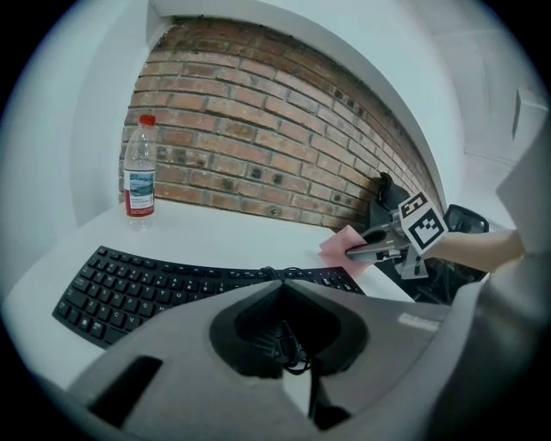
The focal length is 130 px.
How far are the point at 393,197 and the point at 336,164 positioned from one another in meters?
0.332

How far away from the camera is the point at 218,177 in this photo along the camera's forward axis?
0.390 meters

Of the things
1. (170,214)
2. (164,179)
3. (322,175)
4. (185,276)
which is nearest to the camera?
(185,276)

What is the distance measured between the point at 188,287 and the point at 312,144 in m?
0.525

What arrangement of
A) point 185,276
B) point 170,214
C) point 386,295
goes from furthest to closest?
point 170,214 > point 386,295 > point 185,276

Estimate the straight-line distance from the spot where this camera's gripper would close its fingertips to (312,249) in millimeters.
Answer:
265

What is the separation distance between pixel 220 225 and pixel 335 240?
290 mm

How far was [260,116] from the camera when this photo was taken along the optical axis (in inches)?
13.84

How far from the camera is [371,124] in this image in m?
0.460

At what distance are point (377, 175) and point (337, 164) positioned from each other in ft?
0.967

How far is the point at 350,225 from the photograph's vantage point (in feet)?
2.132

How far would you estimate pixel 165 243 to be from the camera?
0.200 meters

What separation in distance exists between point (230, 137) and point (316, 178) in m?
0.344

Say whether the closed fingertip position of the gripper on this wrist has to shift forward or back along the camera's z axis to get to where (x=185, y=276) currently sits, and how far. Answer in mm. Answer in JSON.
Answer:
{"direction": "forward", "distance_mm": 22}

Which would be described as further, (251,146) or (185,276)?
(251,146)

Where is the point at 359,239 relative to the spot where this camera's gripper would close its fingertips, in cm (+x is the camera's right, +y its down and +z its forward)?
(16.0, -0.8, 13.6)

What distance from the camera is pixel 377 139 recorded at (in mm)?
501

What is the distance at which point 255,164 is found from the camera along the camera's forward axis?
409mm

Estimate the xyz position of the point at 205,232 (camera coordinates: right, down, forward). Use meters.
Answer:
(-0.175, 0.033, 0.281)

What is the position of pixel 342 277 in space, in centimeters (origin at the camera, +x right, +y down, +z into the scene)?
(12.0, 11.5, 22.2)

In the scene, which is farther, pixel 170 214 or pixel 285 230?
pixel 285 230

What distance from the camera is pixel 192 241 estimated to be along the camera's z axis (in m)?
0.234

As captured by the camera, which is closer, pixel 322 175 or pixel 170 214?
pixel 170 214

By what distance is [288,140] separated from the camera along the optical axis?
16.03 inches

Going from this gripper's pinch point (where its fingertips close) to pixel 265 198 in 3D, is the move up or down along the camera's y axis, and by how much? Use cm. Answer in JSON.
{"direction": "up", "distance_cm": 12.5}

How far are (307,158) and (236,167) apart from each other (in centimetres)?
25.8

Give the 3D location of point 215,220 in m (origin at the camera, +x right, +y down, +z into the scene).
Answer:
(-0.184, 0.005, 0.351)
